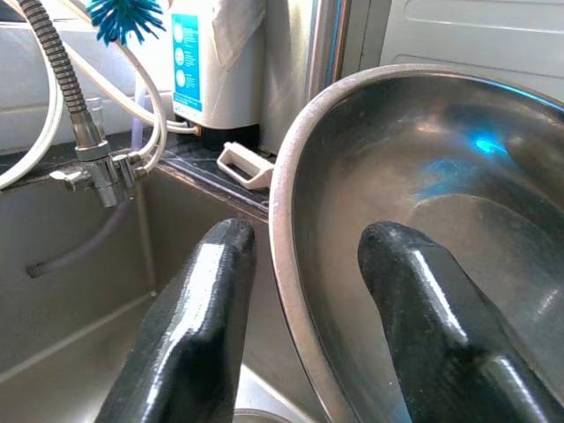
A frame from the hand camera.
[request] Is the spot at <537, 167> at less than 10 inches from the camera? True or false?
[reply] True
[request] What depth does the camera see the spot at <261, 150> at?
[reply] 16.8 inches
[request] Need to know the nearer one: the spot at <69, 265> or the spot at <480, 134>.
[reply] The spot at <480, 134>
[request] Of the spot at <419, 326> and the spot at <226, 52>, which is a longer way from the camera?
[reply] The spot at <226, 52>
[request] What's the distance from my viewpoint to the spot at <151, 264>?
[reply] 19.3 inches
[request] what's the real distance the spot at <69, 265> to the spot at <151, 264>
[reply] 4.3 inches
